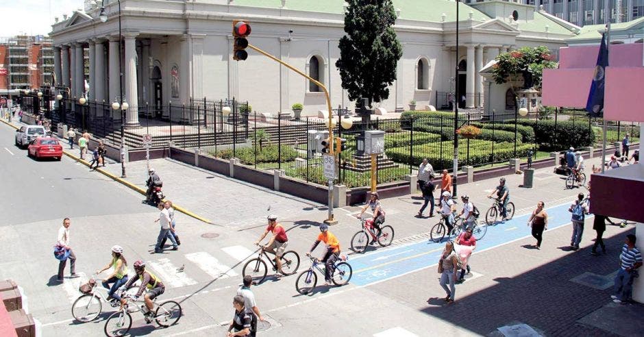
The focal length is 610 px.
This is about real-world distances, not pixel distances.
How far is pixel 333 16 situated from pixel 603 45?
4050 cm

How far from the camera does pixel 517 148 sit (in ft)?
111

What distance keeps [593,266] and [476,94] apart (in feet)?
155

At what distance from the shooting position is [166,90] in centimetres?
5066

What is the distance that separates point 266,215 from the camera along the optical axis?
23.3 meters

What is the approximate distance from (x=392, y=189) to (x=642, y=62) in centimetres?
1271

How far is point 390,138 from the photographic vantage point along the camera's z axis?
35.1m

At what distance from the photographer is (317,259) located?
1533cm

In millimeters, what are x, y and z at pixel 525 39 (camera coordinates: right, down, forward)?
(22865, -14536, 69062)

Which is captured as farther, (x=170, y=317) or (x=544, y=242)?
(x=544, y=242)

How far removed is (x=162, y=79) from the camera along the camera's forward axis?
51.5 m

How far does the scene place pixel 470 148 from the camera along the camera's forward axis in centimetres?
3281

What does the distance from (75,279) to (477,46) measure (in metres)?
52.7

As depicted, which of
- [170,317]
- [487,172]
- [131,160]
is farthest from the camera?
[131,160]

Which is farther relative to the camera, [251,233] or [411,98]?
[411,98]

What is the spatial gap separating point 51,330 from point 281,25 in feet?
132

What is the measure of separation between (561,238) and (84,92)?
5046 centimetres

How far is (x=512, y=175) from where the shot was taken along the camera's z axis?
30.9 m

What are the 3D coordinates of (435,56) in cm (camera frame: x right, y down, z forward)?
(1149, -1135, 6216)

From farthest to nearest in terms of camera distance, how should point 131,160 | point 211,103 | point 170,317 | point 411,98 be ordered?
point 411,98
point 211,103
point 131,160
point 170,317

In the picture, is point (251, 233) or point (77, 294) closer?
point (77, 294)

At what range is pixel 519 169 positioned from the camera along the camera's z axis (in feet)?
104

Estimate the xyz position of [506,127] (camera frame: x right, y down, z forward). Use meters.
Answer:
(11.12, -2.46, 36.97)
